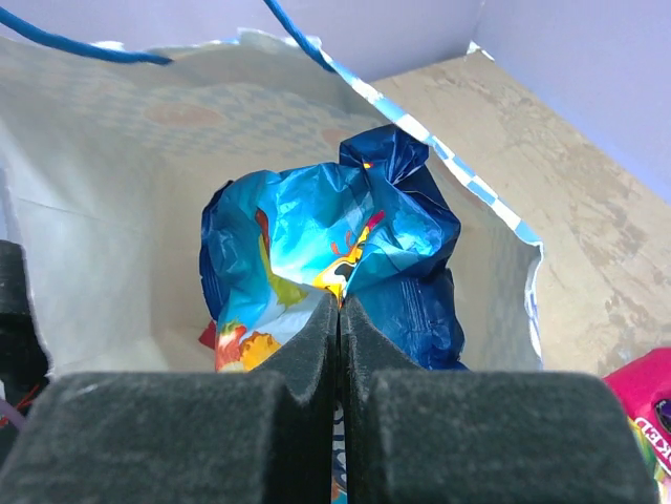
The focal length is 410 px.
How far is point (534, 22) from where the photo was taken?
2.163ft

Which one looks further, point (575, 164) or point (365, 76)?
point (365, 76)

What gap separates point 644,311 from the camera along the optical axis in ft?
1.553

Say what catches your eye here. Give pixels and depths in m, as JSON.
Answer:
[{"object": "blue packet", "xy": [325, 231], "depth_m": 0.159}]

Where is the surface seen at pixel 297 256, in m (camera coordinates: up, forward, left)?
(0.000, 0.156, 0.017)

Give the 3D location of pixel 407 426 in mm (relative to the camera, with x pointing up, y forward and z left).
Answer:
(-13, 32, -5)

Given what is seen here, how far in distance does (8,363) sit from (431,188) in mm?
361

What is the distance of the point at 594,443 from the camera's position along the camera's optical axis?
3.1 centimetres

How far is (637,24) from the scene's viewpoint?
0.536 metres

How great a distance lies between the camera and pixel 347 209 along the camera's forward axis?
161 millimetres

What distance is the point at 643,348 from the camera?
448 mm

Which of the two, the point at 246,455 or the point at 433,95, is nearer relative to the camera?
the point at 246,455

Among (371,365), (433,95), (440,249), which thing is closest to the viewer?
(371,365)

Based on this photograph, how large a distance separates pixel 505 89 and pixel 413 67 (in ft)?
0.565

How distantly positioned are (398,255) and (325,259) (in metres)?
0.028

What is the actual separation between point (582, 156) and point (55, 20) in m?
0.701

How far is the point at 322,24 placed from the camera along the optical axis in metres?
0.600

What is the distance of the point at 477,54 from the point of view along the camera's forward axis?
2.458ft
